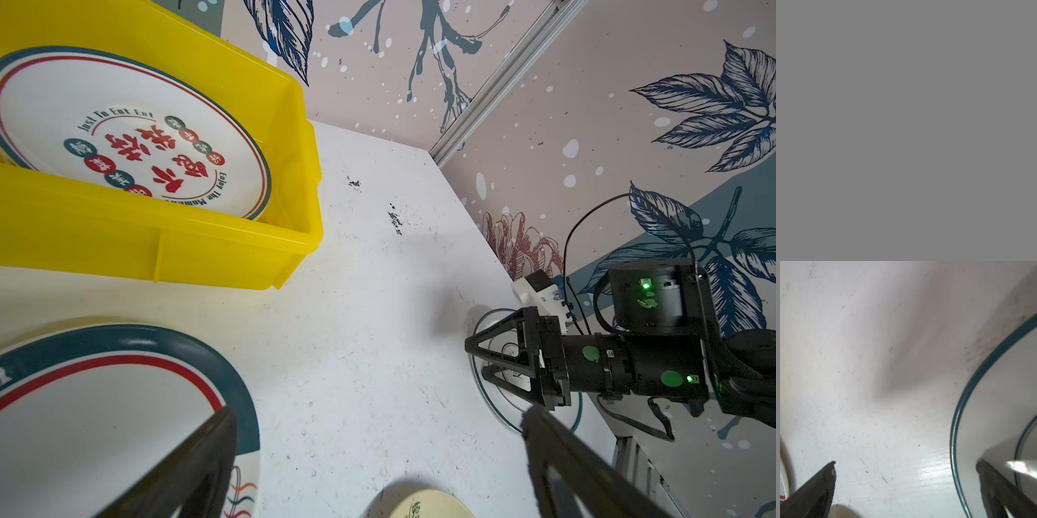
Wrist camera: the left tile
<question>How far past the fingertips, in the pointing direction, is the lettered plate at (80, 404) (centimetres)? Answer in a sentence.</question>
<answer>Depth-wise, along the approach, the lettered plate at (80, 404) lies in front of the fingers by 6.1 centimetres.</answer>
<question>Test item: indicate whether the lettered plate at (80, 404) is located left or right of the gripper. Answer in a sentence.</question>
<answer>To bring the tool in line with the lettered plate at (80, 404), nudge it left.</answer>
